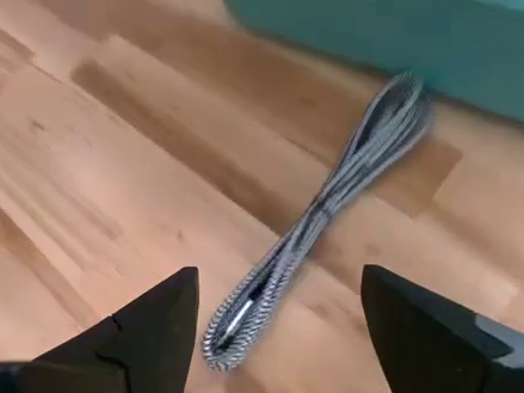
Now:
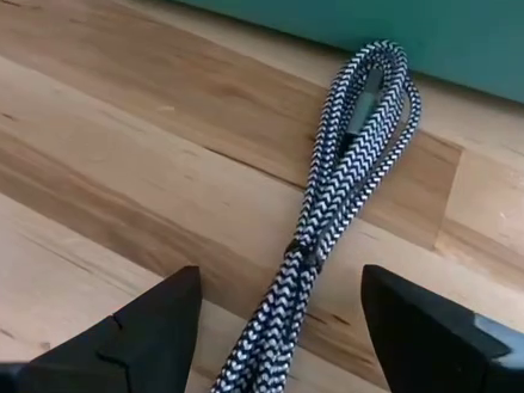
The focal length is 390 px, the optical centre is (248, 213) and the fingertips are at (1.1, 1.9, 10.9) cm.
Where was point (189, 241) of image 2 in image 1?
[262, 192]
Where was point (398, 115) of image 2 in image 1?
[408, 124]
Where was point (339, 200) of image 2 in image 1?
[351, 175]
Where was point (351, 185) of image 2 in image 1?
[362, 167]
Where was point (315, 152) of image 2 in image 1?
[346, 143]
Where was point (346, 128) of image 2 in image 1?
[370, 130]
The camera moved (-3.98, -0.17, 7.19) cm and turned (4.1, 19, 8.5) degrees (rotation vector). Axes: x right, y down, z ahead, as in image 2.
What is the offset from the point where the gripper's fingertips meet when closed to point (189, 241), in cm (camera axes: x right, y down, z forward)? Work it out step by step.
Same point in image 1: (262, 192)
Lens distortion: small
With the camera's turn undone = (262, 192) rotated by (-4.1, -19, -8.5) degrees = (128, 228)
Shift in x = 128 - 189 = -61 px
Pixels from centre = 128 - 248 = -120 px
Depth = (focal length * move right - pixels from centre * move ahead) / shift = (390 * (-3.98) - (-120) * 7.19) / (-61) = (-1552.2 - (-862.8)) / (-61) = -689.4 / (-61) = 11.3 cm
Right of the camera = (x - centre x) * depth / focal length = (189 - 248) * 11.3 / 390 = -1.7 cm
Down from the camera = (y - centre y) * depth / focal length = (241 - 213) * 11.3 / 390 = 0.8 cm
From the fingertips = (right, down, depth) - fingertips = (-1.7, 0.8, 11.3) - (1.1, 1.9, 10.9) = (-2.8, -1.1, 0.4) cm
Between the fingers? maybe
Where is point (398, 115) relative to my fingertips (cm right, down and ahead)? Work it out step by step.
Same point in image 1: (408, 124)
Lens distortion: small
With the camera's turn undone = (408, 124) rotated by (-4.1, -19, -8.5) degrees = (258, 147)
Shift in x = 258 - 398 = -140 px
Pixels from centre = 258 - 248 = 10 px
Depth = (focal length * move right - pixels from centre * move ahead) / shift = (390 * (-3.98) - 10 * 7.19) / (-140) = (-1552.2 - 71.9) / (-140) = -1624.1 / (-140) = 11.6 cm
Right of the camera = (x - centre x) * depth / focal length = (398 - 248) * 11.6 / 390 = 4.5 cm
Down from the camera = (y - centre y) * depth / focal length = (115 - 213) * 11.6 / 390 = -2.9 cm
From the fingertips = (right, down, depth) - fingertips = (4.5, -2.9, 11.6) - (1.1, 1.9, 10.9) = (3.4, -4.8, 0.7) cm
Between the fingers? no
